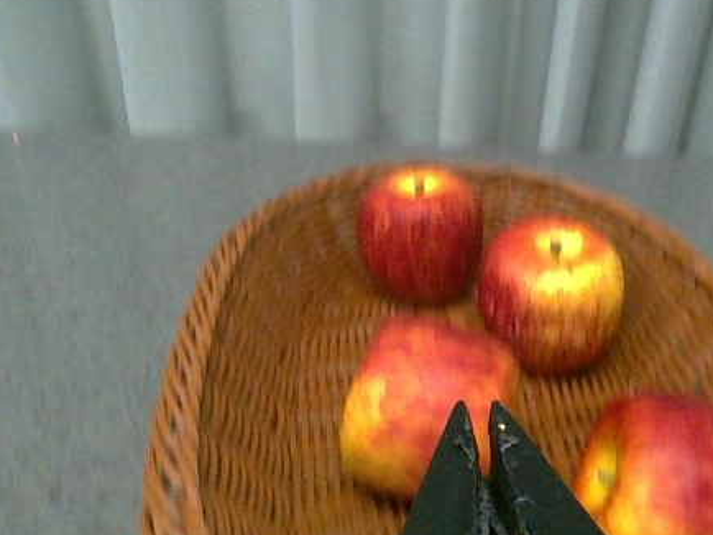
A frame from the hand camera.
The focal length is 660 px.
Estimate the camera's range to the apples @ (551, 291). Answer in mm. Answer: 284 mm.
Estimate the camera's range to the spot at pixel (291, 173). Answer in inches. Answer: 23.3 in.
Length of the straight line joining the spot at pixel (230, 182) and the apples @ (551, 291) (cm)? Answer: 35.6 cm.
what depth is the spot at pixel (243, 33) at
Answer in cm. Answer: 65.9 cm.
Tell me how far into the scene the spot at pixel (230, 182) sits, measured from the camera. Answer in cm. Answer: 57.2 cm.
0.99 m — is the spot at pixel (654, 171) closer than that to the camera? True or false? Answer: True.
